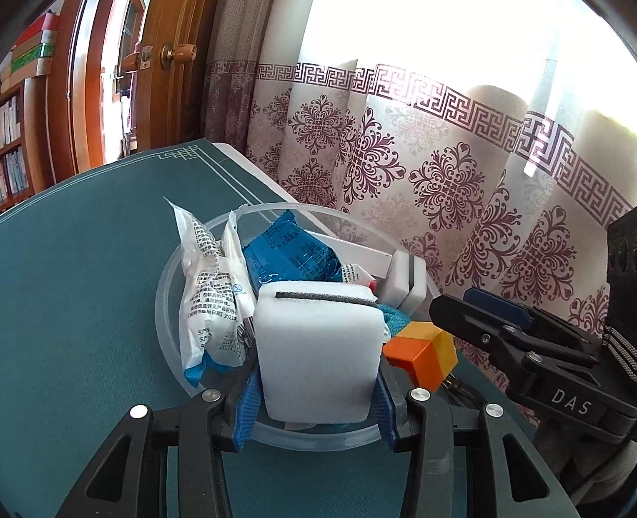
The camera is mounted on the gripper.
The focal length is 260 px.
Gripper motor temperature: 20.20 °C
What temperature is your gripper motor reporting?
My gripper motor is reporting 20.20 °C.
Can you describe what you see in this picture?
My gripper is at a clear round container on a dark green table, with a white spongy block between the jaws and packets and an orange and yellow block nearby, while patterned curtains, a wooden door and bookshelves are in the background.
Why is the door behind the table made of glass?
It isn't glass; it looks wooden.
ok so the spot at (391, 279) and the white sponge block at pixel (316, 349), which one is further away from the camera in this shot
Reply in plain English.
Seen from the camera, of the spot at (391, 279) and the white sponge block at pixel (316, 349) the further one is the spot at (391, 279).
